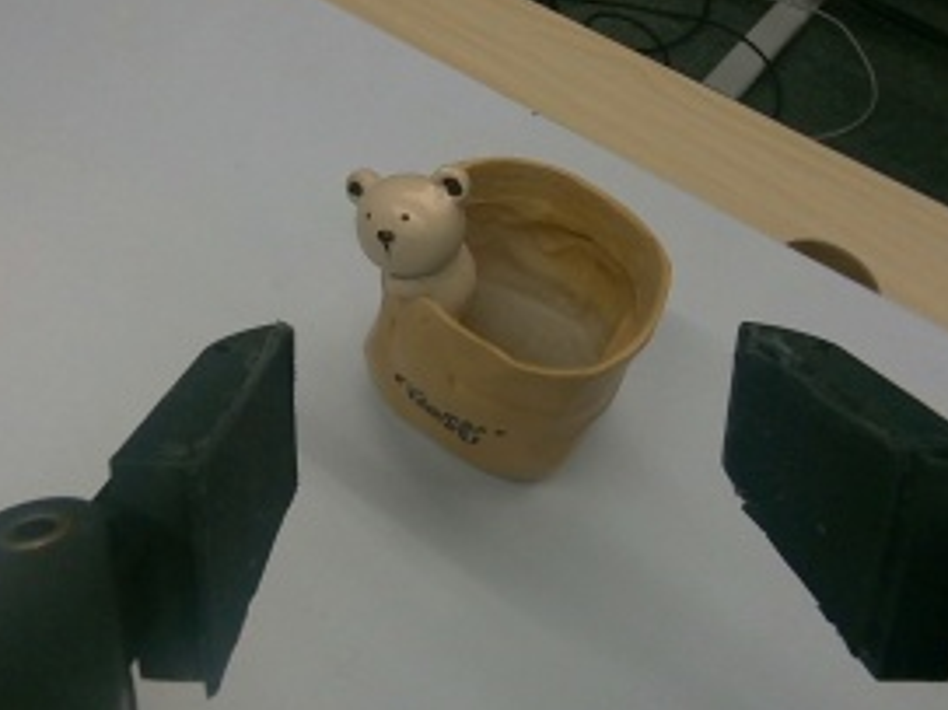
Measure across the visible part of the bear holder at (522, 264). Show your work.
Actual size ≈ 10.2 cm
Edge pixels: (502, 157), (530, 481)
Size in the image = √((530 - 502)² + (481 - 157)²) = 325 px
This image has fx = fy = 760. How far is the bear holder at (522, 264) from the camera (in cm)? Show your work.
Depth = focal length · actual size / size in the image = 760 · 10.2 / 325 = 23.9 cm
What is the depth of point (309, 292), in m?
0.29
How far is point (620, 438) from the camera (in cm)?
26.4
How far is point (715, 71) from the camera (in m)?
1.32
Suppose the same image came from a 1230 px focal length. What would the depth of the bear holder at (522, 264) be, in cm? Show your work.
Depth = focal length · actual size / size in the image = 1230 · 10.2 / 325 = 38.6 cm
